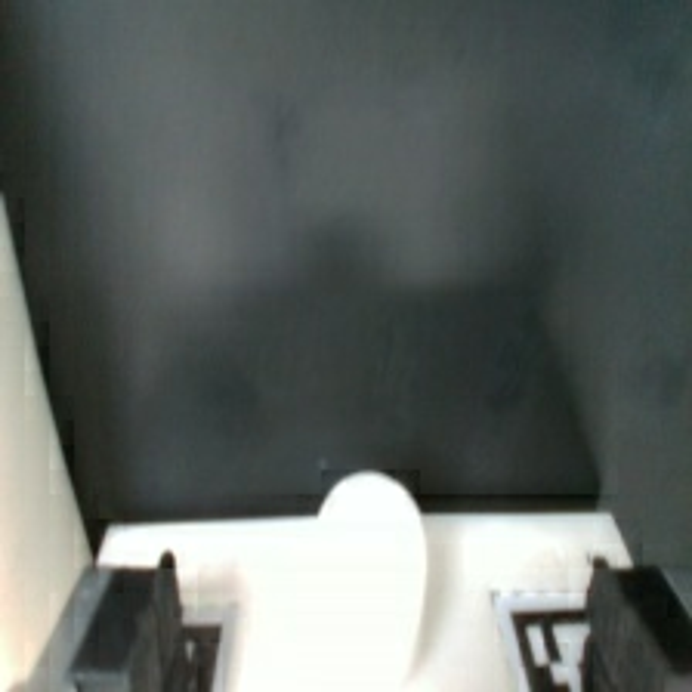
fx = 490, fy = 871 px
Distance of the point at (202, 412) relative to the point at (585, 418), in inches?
3.2in
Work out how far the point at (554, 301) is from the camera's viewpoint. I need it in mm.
98mm
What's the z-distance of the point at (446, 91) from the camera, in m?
0.086m
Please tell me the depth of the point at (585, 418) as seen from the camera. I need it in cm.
10.6cm
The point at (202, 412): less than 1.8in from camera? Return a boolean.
False
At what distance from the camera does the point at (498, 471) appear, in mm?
108mm
